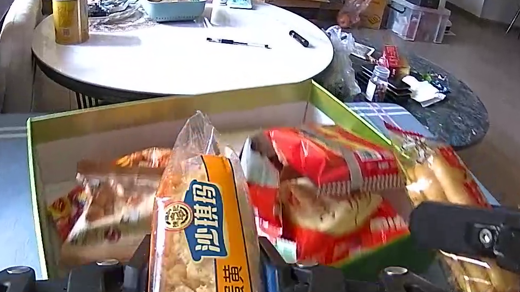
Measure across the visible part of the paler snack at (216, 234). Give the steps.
Real span ≈ 3.2 cm
Edges: (151, 234), (256, 234)
Apparent span = 256 − 151 = 105 px
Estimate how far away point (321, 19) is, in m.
2.384
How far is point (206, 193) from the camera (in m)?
0.127
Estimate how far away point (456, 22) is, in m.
3.212
